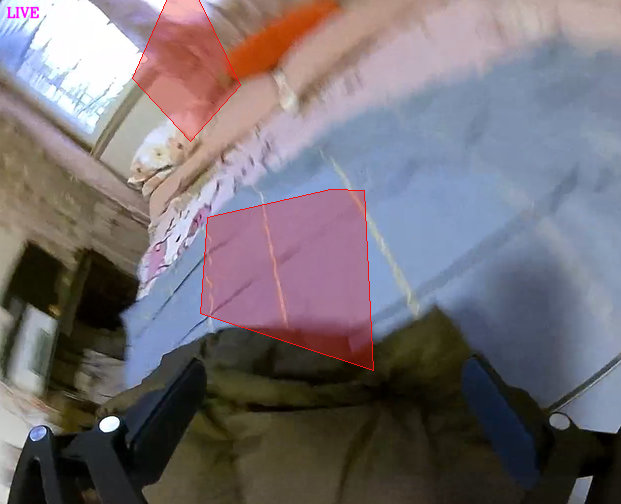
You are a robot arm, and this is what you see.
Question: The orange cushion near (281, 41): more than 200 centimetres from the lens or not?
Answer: No

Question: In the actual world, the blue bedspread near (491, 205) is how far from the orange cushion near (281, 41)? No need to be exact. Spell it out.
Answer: One hundred two centimetres

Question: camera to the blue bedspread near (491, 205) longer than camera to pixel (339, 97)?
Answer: No

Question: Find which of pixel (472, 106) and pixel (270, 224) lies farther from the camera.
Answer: Pixel (270, 224)

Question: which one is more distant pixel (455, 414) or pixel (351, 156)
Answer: Pixel (351, 156)

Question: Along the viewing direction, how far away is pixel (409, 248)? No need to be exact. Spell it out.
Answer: Thirty-three centimetres

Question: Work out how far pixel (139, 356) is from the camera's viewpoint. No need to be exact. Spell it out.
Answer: Sixty-five centimetres

